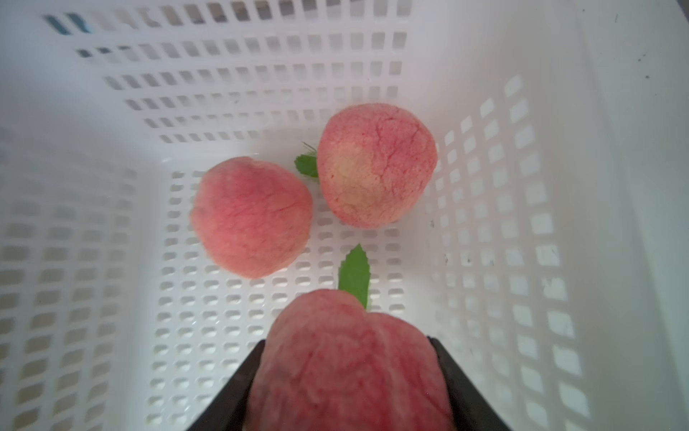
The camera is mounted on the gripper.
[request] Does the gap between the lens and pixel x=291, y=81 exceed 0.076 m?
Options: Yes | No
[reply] Yes
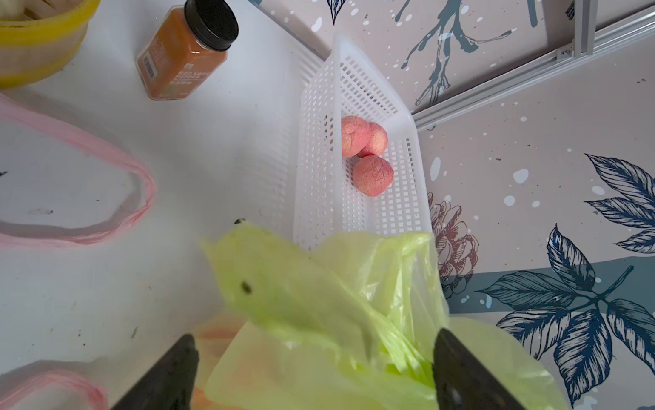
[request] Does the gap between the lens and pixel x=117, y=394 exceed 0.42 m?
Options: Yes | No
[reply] No
